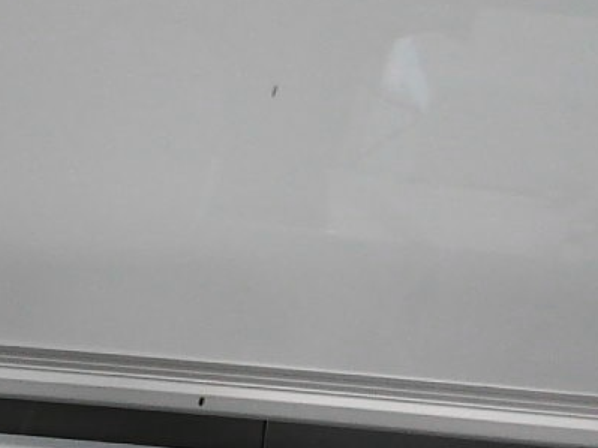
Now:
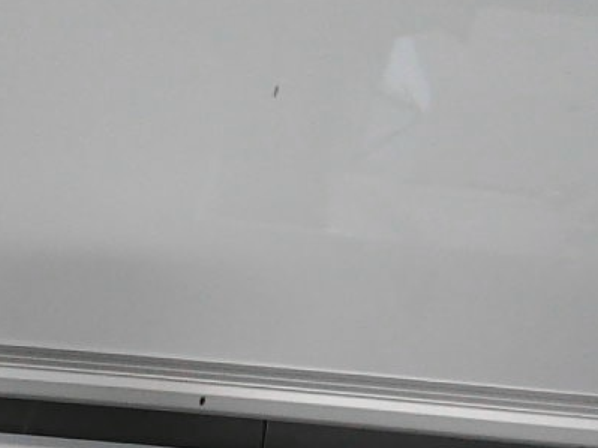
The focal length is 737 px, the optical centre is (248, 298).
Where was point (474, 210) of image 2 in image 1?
[473, 210]
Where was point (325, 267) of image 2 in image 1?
[324, 268]
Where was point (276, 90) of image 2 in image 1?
[275, 90]
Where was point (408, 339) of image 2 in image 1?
[407, 339]
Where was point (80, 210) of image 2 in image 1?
[78, 211]
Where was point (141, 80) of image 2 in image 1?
[139, 80]
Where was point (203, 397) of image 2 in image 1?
[201, 398]
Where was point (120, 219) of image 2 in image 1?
[118, 220]
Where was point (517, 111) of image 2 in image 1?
[517, 111]
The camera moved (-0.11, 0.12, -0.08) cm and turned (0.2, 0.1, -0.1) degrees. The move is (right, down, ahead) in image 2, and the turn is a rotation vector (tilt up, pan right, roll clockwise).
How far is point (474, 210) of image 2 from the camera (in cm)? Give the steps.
Match in image 1: (473, 210)
Lens distortion: small
Without the rotation = (473, 210) rotated by (-0.2, -0.1, 0.1) degrees = (472, 213)
Parallax in y = 213 - 210 = 3 px, too small to triangulate
Estimated depth ≈ 21.7 cm
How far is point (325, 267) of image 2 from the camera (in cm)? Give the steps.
Match in image 1: (324, 268)
Lens distortion: small
Without the rotation = (324, 268) rotated by (-0.2, -0.1, 0.1) degrees = (323, 271)
Parallax in y = 271 - 267 = 4 px, too small to triangulate
Estimated depth ≈ 23.5 cm
